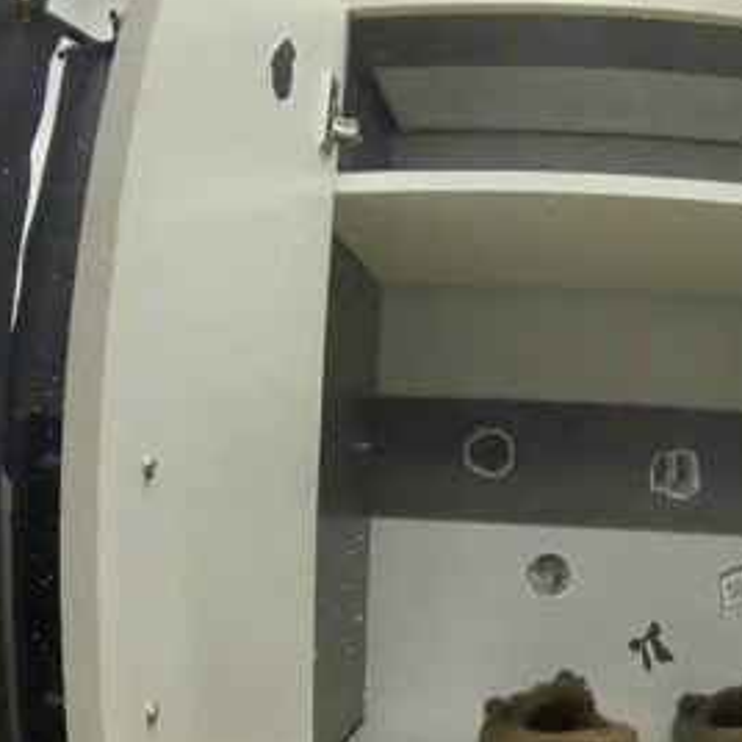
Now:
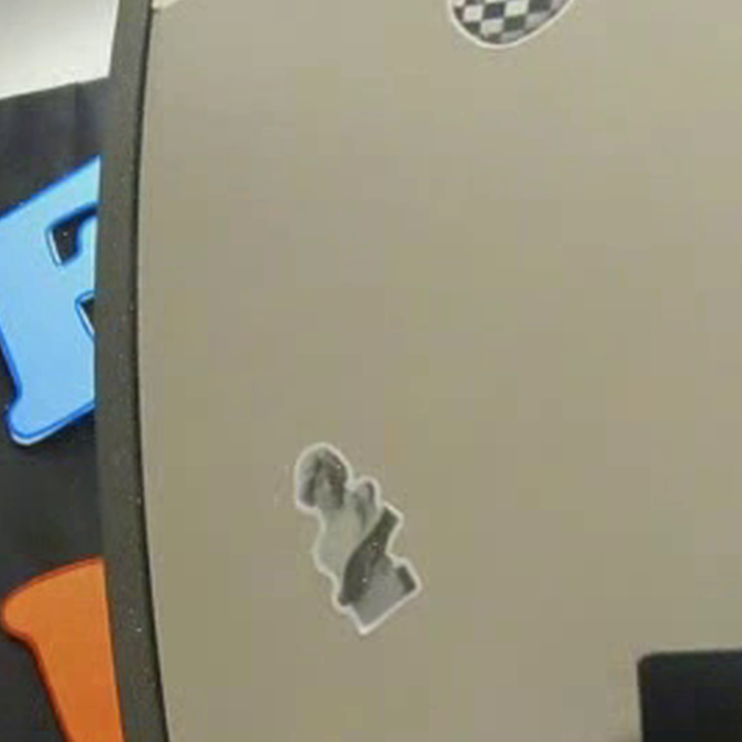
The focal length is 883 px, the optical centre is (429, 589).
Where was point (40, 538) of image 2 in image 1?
hidden
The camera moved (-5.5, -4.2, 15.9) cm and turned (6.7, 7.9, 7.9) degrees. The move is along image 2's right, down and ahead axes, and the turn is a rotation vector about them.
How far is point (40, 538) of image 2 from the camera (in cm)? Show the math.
Same point in image 1: hidden, so can't triangulate
Depth by eye ≈ 85.2 cm
